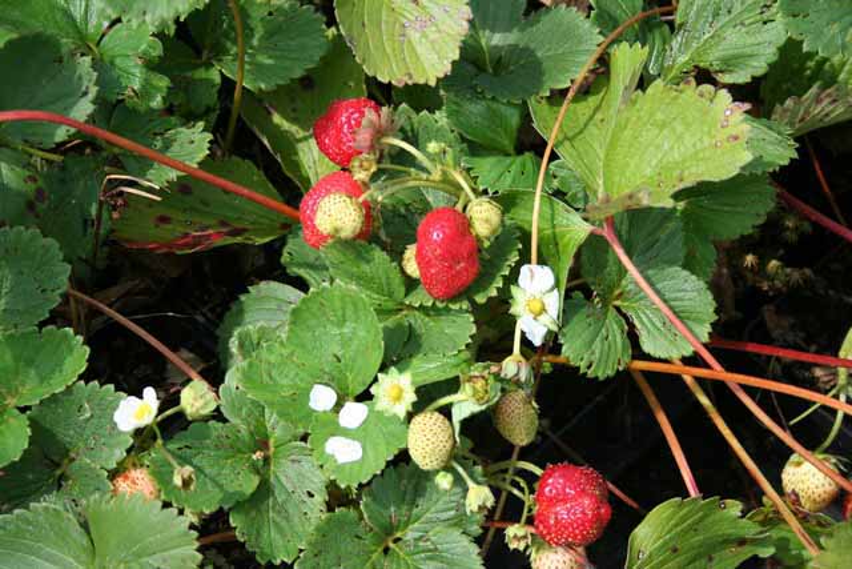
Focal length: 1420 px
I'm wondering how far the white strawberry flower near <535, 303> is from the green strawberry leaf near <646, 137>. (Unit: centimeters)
6.9 cm.
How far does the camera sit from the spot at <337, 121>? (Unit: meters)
0.506 m.
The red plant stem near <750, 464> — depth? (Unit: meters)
0.522 m.
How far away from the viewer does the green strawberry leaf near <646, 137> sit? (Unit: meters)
0.490 m.
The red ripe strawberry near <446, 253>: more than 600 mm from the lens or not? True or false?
False.
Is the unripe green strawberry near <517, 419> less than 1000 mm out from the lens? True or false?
True.
